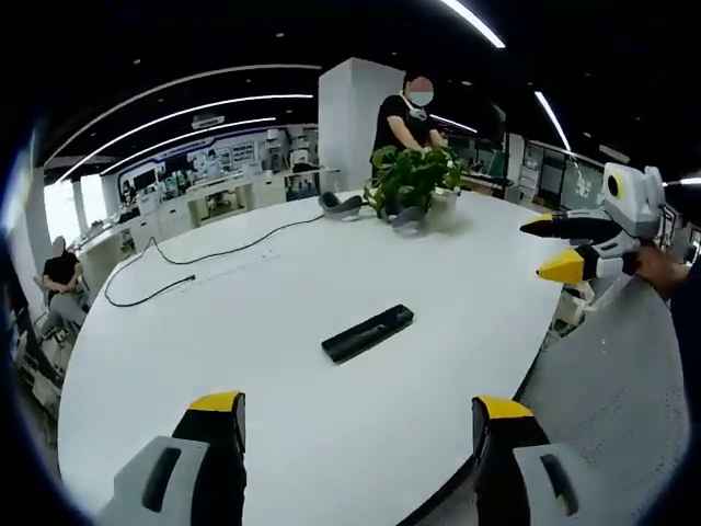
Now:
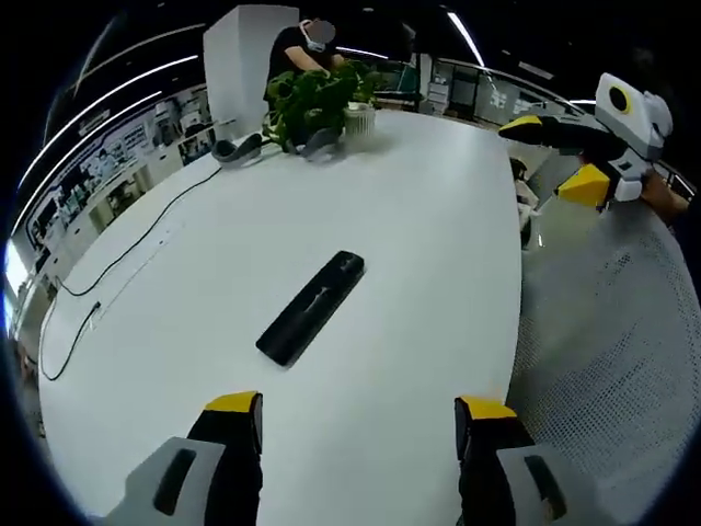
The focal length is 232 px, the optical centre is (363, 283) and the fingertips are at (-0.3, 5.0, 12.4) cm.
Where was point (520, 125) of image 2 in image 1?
[535, 222]
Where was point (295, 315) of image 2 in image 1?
[353, 335]
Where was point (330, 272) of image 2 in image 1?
[388, 315]
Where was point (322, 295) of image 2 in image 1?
[377, 328]
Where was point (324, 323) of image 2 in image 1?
[374, 345]
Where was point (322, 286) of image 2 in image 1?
[380, 323]
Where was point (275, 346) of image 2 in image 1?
[334, 349]
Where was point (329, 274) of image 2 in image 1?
[387, 316]
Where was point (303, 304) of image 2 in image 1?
[362, 329]
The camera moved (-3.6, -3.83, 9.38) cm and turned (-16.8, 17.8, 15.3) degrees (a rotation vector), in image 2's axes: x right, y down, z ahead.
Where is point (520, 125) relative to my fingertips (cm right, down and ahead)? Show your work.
Same point in image 1: (535, 222)
Lens distortion: too large to triangulate
Depth ≈ 13.7 cm
Right of the camera ≈ 14.4 cm
Down from the camera ≈ -14.5 cm
From the fingertips = (right, down, depth) - fingertips = (14.4, -14.5, 13.7) - (-0.3, 5.0, 12.4) = (14.7, -19.5, 1.3) cm
If I closed now, would that point be between the fingertips? no
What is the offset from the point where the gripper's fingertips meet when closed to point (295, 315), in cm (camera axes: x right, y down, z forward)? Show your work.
Same point in image 1: (353, 335)
Lens distortion: small
With the camera's turn undone = (353, 335) rotated by (16.8, -17.8, -15.3) degrees = (285, 278)
Shift in y = 278 - 315 = -37 px
Pixels from centre = 278 - 283 = -5 px
Depth = (focal length × move down - pixels from centre × move ahead) / shift = (232 × (-3.83) - (-5) × 9.38) / (-37) = (-888.56 - (-46.9)) / (-37) = -841.66 / (-37) = 22.7 cm
Right of the camera ≈ -6.9 cm
Down from the camera ≈ 3.2 cm
From the fingertips = (right, down, depth) - fingertips = (-6.9, 3.2, 22.7) - (-0.3, 5.0, 12.4) = (-6.6, -1.8, 10.3) cm
If I closed now, would that point be between the fingertips? no
